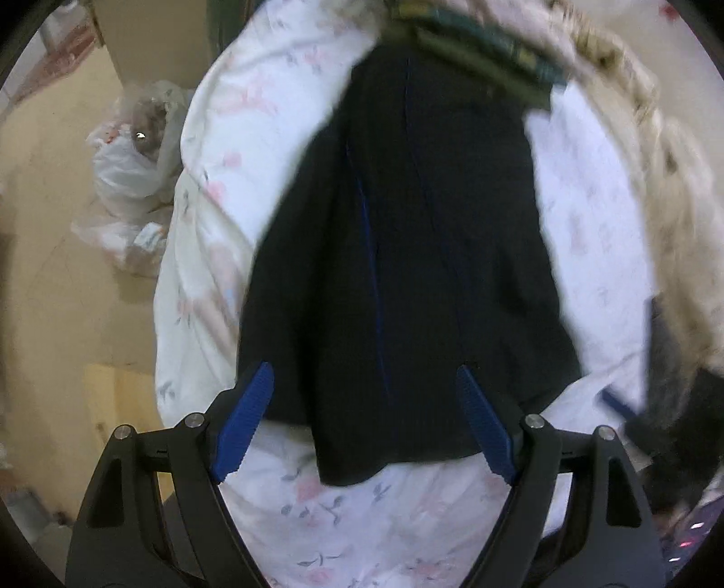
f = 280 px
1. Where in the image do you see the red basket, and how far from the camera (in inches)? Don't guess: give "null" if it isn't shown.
null
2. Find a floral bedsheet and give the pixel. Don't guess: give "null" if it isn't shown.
(343, 511)
